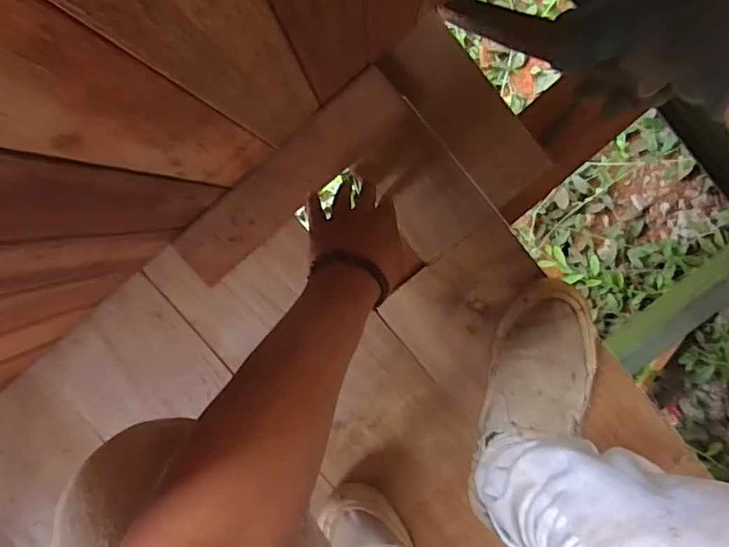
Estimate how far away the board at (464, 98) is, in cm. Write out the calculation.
Opposite edges: (405, 37), (529, 185)
Physical size: about 21.2 cm
Size in the image = sqrt((529 - 405)^2 + (185 - 37)^2) = 193 px
Focal length: about 520 px
Distance from the camera = focal length * physical size / size in the image = 520 * 21.2 / 193 = 57.1 cm
